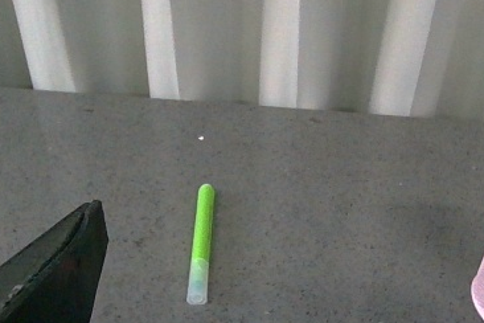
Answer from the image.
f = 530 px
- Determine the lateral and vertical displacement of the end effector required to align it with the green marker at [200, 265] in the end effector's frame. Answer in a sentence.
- Aligning the claw with the green marker at [200, 265] in the end effector's frame takes 6.3 centimetres to the left and 26.0 centimetres down.
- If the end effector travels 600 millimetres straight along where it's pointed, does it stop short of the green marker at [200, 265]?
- No.
